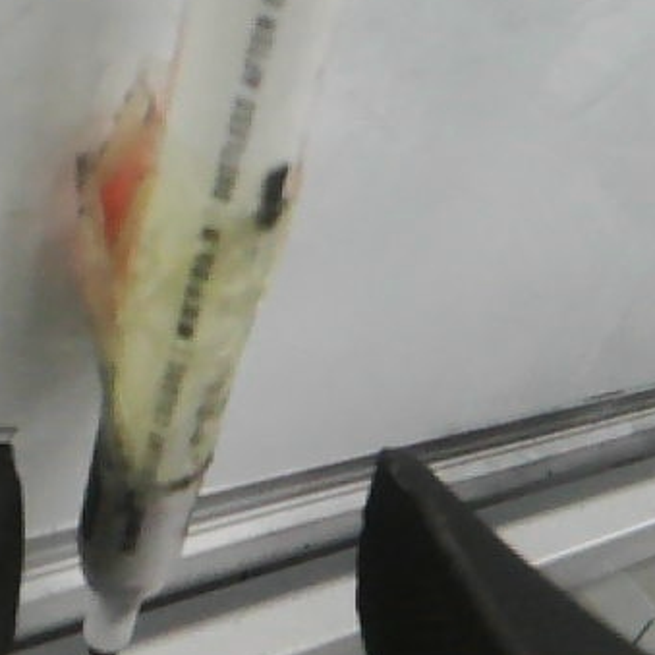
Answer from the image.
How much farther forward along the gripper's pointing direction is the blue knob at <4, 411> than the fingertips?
I don't see a blue knob.
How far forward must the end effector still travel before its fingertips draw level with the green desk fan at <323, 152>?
I can't answer that: there isn't a green desk fan in the photo.
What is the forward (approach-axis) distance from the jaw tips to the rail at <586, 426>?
It's 9.3 centimeters.
